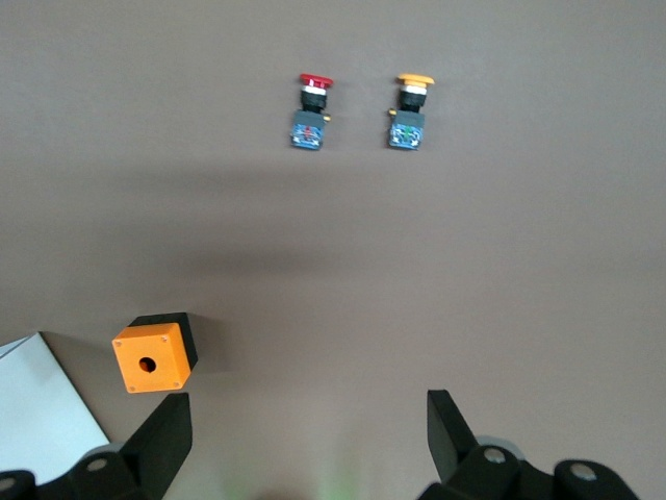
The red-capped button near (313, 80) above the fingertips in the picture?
yes

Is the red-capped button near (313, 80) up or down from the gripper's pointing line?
up

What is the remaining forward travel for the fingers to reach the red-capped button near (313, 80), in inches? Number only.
11.4

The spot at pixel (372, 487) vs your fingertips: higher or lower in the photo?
lower

